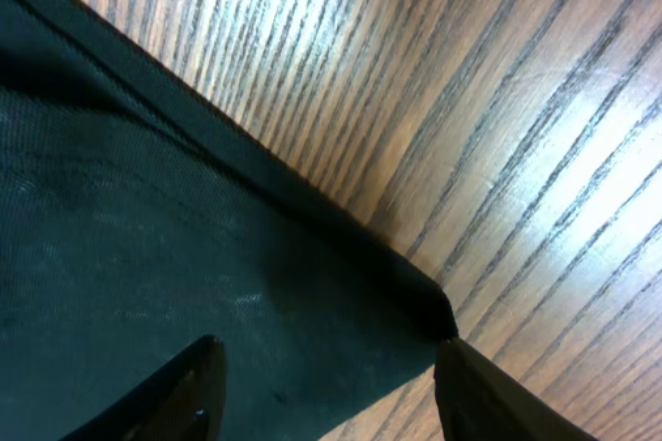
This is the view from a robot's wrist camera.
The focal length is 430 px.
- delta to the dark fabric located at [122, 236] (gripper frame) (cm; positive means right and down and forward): (-6.1, -1.1, +3.7)
